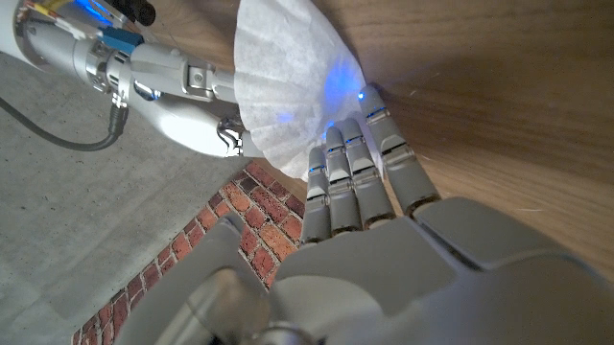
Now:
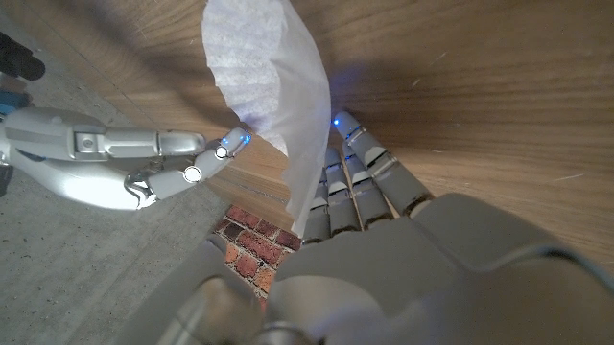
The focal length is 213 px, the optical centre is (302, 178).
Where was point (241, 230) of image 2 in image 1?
[256, 185]
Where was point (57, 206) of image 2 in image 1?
[106, 125]
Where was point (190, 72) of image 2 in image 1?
[230, 30]
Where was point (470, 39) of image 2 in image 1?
[462, 64]
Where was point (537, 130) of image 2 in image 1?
[510, 159]
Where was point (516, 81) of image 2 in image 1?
[496, 111]
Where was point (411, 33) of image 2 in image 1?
[415, 45]
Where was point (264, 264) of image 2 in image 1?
[270, 220]
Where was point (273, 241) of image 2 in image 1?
[283, 202]
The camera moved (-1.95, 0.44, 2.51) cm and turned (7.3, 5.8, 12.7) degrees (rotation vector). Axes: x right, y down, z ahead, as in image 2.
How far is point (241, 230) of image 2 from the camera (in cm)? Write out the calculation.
Match in image 1: (256, 185)
Lens distortion: small
With the camera's turn undone = (256, 185) rotated by (-7.3, -5.8, -12.7) degrees = (238, 226)
Parallax in y = 226 − 230 = -4 px, too small to triangulate
Depth ≈ 83.8 cm
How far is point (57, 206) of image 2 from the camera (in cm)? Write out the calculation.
Match in image 1: (106, 125)
Lens distortion: small
With the camera's turn undone = (106, 125) rotated by (-7.3, -5.8, -12.7) degrees = (60, 199)
Parallax in y = 199 − 206 = -7 px, too small to triangulate
Depth ≈ 58.0 cm
